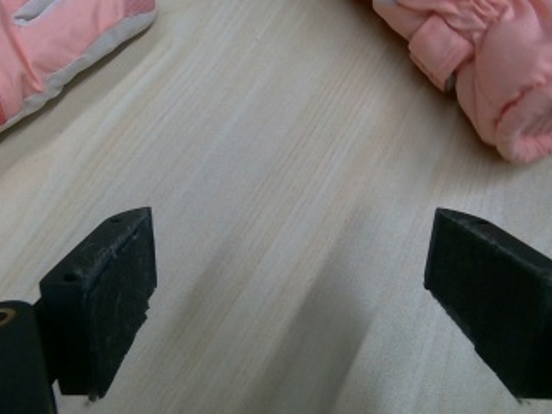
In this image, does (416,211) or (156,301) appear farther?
(416,211)

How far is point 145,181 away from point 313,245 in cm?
6.6

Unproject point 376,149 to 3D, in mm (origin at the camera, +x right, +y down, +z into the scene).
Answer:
(40, -23, 152)

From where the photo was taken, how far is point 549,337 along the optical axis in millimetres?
66

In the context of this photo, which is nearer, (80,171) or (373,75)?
(80,171)

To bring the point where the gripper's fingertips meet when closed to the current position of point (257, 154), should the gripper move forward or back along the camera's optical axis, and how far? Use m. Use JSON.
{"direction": "forward", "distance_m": 0.032}

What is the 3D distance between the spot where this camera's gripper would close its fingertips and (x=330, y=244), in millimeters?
26

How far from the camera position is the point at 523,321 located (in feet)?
0.227

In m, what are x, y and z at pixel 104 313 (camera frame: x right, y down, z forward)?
(-0.032, 0.020, 0.068)

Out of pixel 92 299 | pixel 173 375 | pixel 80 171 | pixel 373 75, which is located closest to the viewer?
pixel 92 299

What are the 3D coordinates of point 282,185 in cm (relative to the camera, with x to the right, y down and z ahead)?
(0.2, -0.8, 14.2)

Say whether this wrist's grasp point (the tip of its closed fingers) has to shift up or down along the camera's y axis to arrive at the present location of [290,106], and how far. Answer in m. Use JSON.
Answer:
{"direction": "up", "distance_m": 0.050}

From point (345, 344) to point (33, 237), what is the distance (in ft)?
0.368

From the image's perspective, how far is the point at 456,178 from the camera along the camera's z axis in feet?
0.492

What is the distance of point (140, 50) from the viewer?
16.0cm

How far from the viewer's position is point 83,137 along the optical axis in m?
0.142

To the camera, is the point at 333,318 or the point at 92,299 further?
the point at 333,318

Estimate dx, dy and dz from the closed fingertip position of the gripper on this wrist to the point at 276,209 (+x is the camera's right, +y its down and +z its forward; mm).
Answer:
(-4, -7, 24)

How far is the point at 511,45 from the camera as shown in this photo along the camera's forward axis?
0.133m

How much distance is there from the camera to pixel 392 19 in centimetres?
16.5

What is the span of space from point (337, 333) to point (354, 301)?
0.013m

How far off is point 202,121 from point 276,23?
64 millimetres

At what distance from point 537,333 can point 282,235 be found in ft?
0.266

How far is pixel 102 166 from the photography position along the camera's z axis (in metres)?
0.138

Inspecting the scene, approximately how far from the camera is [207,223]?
0.133 m

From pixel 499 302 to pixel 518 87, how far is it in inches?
3.60

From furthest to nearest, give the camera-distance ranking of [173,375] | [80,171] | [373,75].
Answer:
[373,75], [80,171], [173,375]
